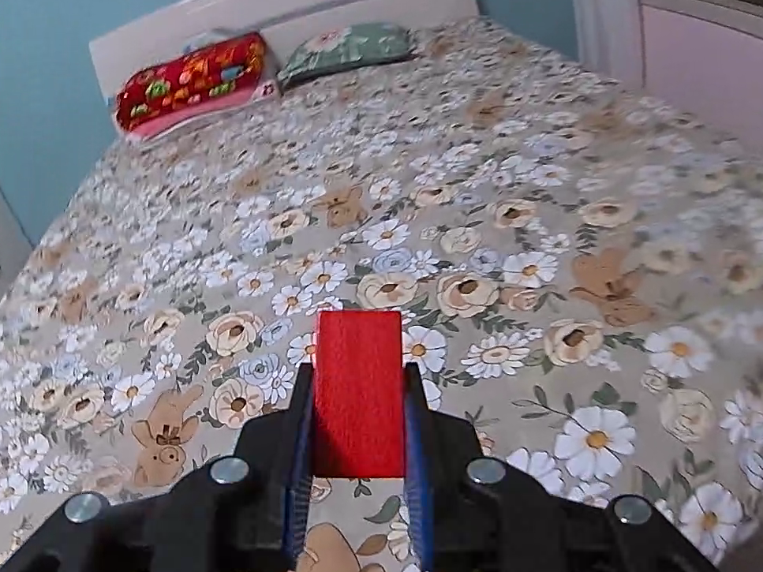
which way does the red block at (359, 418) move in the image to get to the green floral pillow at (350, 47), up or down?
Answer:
Up.
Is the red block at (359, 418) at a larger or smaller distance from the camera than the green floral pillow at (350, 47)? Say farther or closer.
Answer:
Closer.
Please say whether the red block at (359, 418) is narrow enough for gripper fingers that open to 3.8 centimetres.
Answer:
Yep.
